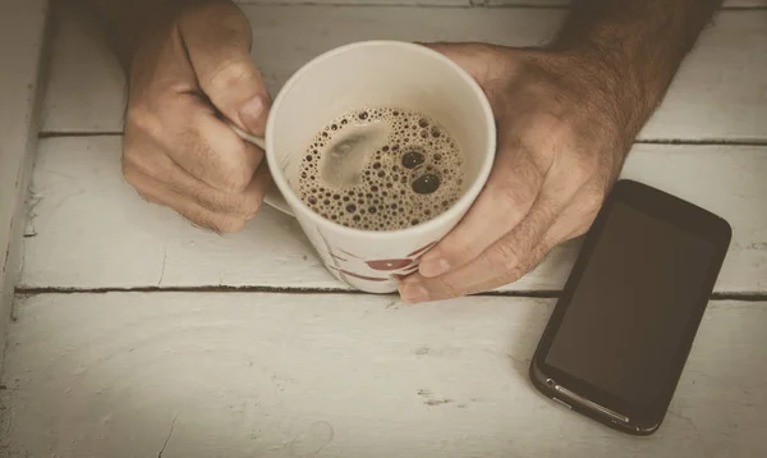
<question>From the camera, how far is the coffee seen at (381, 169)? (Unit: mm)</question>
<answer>450 millimeters</answer>
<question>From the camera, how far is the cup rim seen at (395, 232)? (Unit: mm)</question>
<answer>386 millimeters</answer>
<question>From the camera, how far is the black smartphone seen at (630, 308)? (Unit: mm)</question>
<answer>484 millimeters</answer>
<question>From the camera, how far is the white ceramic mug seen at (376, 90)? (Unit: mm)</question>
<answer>436 millimeters</answer>
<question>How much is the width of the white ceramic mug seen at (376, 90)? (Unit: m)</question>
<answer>0.097 meters</answer>
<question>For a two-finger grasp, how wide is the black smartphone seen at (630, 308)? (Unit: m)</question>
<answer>0.064 meters</answer>
